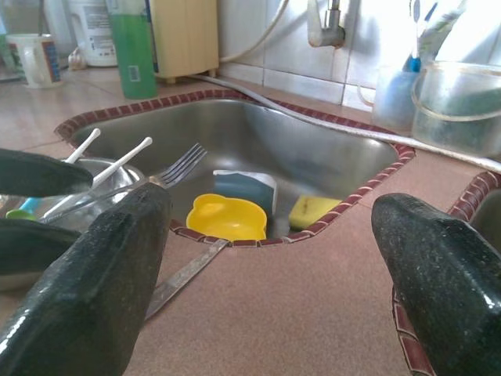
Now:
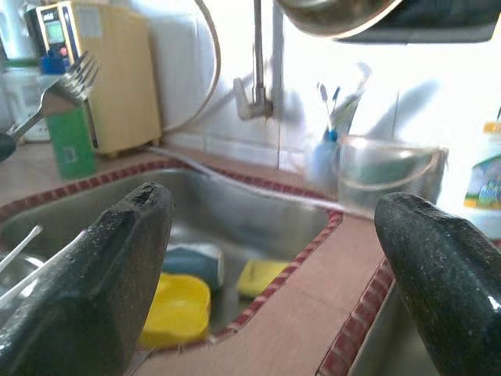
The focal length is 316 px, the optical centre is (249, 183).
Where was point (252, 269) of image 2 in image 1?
[306, 203]
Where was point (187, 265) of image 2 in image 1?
[243, 190]
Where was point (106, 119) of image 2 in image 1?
[167, 41]
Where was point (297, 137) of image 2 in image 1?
[367, 72]
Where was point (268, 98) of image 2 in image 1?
[342, 24]
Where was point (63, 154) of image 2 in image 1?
[128, 73]
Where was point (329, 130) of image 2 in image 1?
[413, 57]
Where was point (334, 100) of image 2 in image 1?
[426, 21]
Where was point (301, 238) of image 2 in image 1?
[362, 176]
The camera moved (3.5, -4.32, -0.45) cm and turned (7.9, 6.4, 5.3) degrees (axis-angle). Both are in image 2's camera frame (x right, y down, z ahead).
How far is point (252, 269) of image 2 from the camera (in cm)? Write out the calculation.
Match in image 1: (306, 203)
Lens distortion: small
Without the rotation = (306, 203) rotated by (-7.9, -6.4, -5.3) degrees = (274, 243)
Shift in y = 243 - 269 = -26 px
Pixels from centre = 243 - 183 = 60 px
Depth = (focal length * move down - pixels from centre * move ahead) / shift = (316 * (-4.32) - 60 * (-0.45)) / (-26) = (-1365.12 - (-27)) / (-26) = -1338.12 / (-26) = 51.5 cm
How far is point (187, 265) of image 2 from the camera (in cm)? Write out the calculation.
Match in image 1: (243, 190)
Lens distortion: small
Without the rotation = (243, 190) rotated by (-7.9, -6.4, -5.3) degrees = (210, 236)
Shift in y = 236 - 265 = -29 px
Pixels from centre = 236 - 183 = 53 px
Depth = (focal length * move down - pixels from centre * move ahead) / shift = (316 * (-4.32) - 53 * (-0.45)) / (-29) = (-1365.12 - (-23.85)) / (-29) = -1341.27 / (-29) = 46.3 cm
